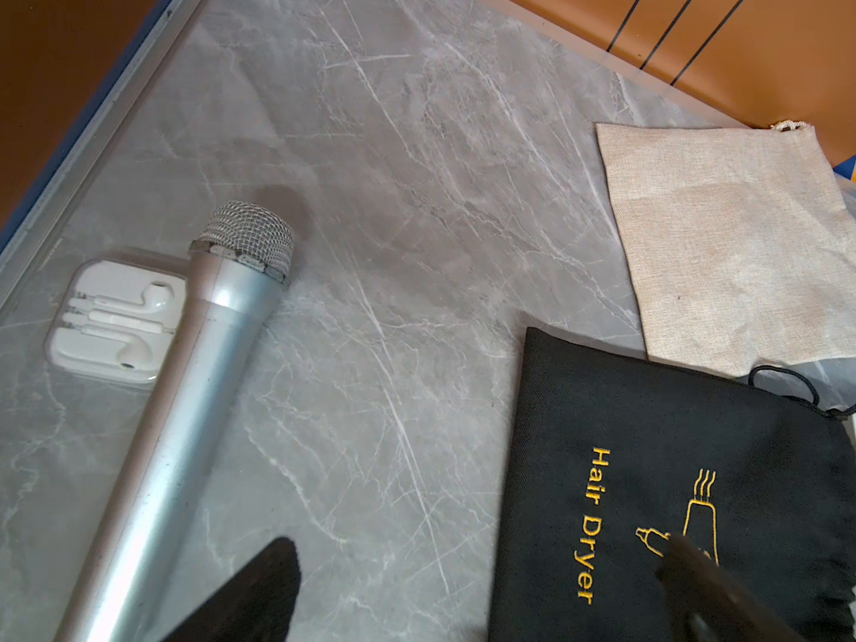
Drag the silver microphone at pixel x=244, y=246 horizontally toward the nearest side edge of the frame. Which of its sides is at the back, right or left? right
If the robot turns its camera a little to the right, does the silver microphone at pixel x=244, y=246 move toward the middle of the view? no
